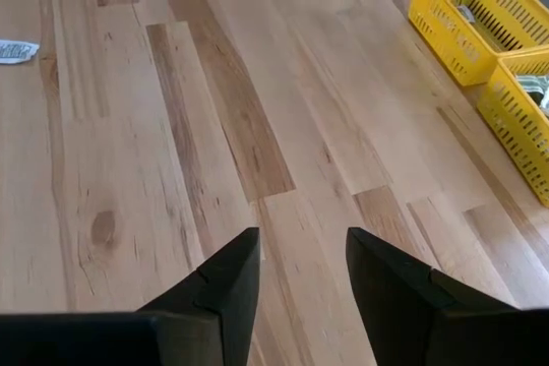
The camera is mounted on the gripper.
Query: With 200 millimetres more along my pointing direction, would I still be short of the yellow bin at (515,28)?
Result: Yes
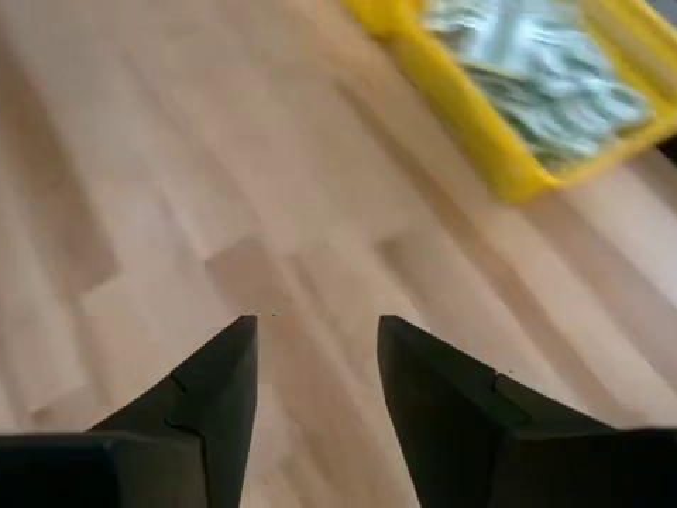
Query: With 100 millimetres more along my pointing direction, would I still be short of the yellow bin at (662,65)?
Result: Yes
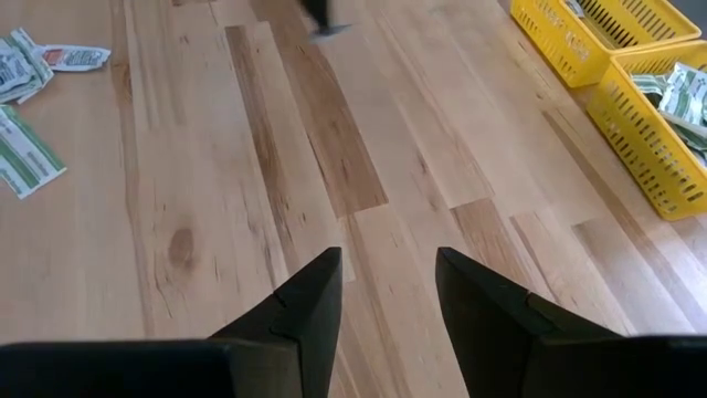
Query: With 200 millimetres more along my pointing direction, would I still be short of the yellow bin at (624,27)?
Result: Yes
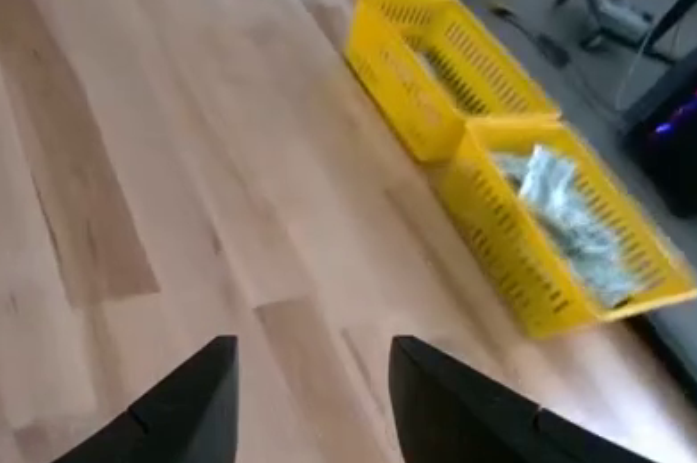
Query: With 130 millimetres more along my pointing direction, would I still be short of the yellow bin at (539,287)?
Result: Yes
